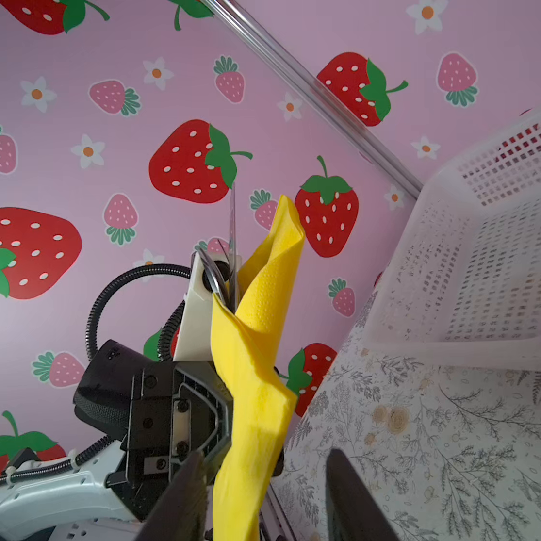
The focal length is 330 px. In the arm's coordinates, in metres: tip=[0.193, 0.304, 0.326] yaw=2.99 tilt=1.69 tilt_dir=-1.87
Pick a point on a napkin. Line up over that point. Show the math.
Napkin: pixel (252, 403)
Where the gripper would land: right of the image
Offset right in the image ≈ -0.003 m
Offset up in the image ≈ 0.031 m
Image right, in the arm's axes = (cos(yaw), sin(yaw)) = (cos(2.99), sin(2.99)) = (-0.989, 0.151)
Image up, in the arm's axes = (-sin(yaw), cos(yaw)) = (-0.151, -0.989)
Move = offset right · image right + offset up · image up = -0.003 · (-0.989, 0.151) + 0.031 · (-0.151, -0.989) = (-0.002, -0.031) m
New position = tip + move = (0.193, 0.304) + (-0.002, -0.031) = (0.191, 0.273) m
Length of the move = √((-0.002)² + (-0.031)²) = 0.031 m
Already lined up (within 0.02 m)? 0.031 ≥ 0.02, so no
